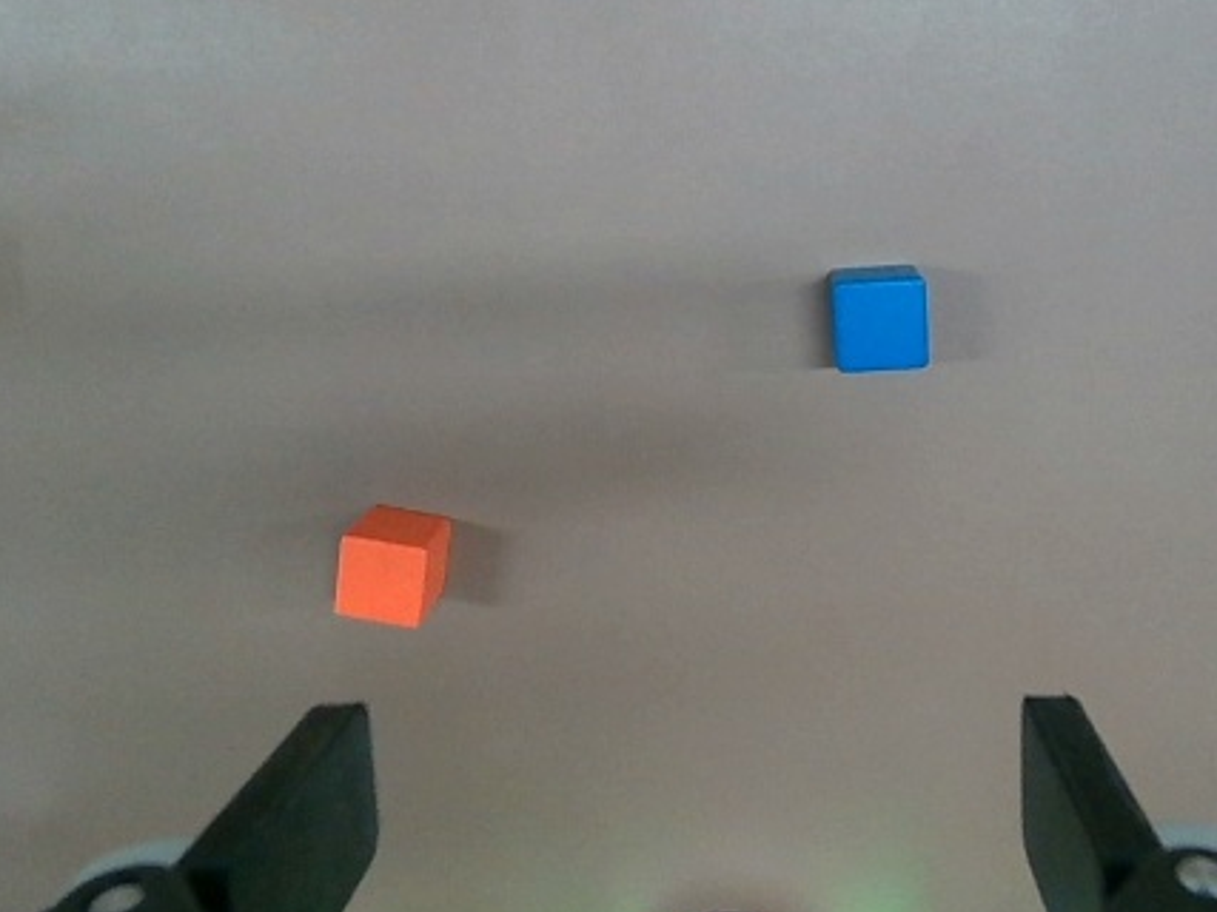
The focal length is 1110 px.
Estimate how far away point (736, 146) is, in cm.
62.2
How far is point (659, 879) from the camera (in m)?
0.716
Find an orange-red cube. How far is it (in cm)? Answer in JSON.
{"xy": [394, 554], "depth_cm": 62.3}
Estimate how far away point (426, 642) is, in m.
0.686
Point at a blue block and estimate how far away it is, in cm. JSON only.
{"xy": [882, 303], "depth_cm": 58.8}
